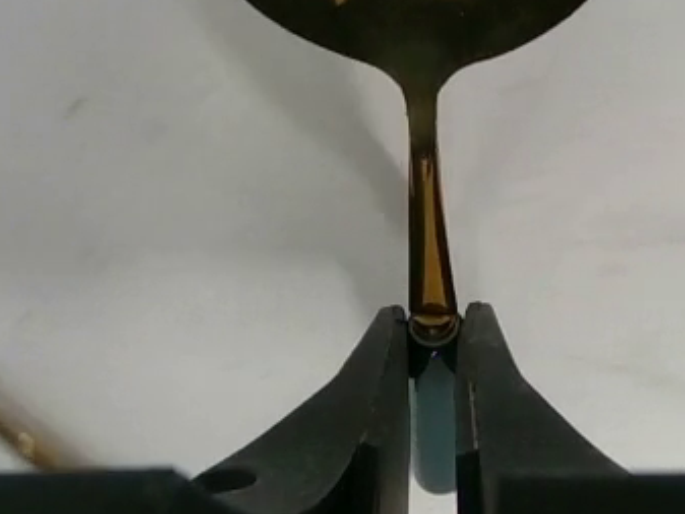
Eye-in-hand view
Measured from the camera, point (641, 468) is 253 mm away.
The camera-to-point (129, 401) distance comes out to 199 mm.
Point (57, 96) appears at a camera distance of 139 mm.
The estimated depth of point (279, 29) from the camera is 132 mm.
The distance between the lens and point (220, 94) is 140 mm.
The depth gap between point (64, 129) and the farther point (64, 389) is 50 mm.
